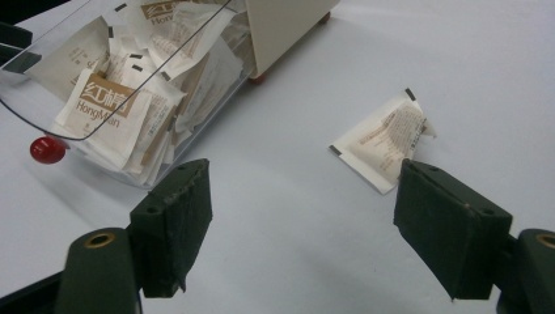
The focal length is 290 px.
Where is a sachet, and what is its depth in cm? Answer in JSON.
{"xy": [382, 140], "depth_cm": 18.5}
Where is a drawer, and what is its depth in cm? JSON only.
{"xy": [131, 84], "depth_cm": 18.2}
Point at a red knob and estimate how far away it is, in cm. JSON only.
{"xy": [46, 149], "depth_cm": 17.0}
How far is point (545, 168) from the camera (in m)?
0.17
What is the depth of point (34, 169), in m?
0.21
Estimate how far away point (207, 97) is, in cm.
19.0
